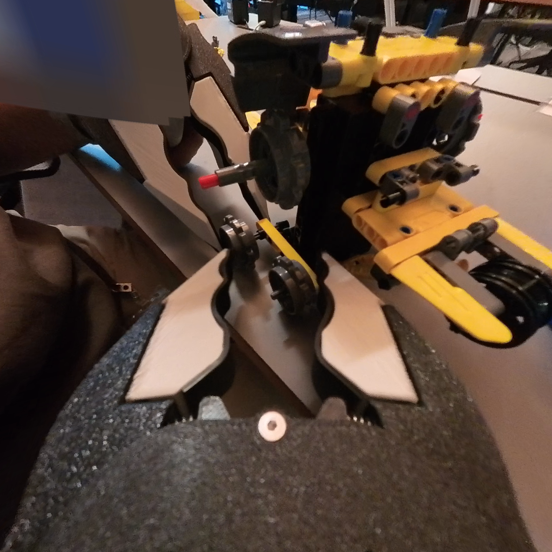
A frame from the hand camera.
1. For this image, determine the depth of the surface at (34, 305). Use cm.
about 19.1 cm
2. Next, the distance between the surface at (171, 467) and the surface at (49, 406). Use cm.
about 23.4 cm
3. Check whether the distance from the camera to the surface at (171, 467) exceeds 2 cm.
yes
4. The surface at (457, 9) or the surface at (467, 224), which one's closer?
the surface at (467, 224)
5. Please compare the surface at (340, 120) and the surface at (49, 406) and say which is nearer to the camera.
the surface at (340, 120)
6. Let me know the depth of the surface at (506, 389). Use cm.
about 13.2 cm
7. How far is the surface at (457, 9) to the surface at (467, 224)? Use cm.
about 193.7 cm
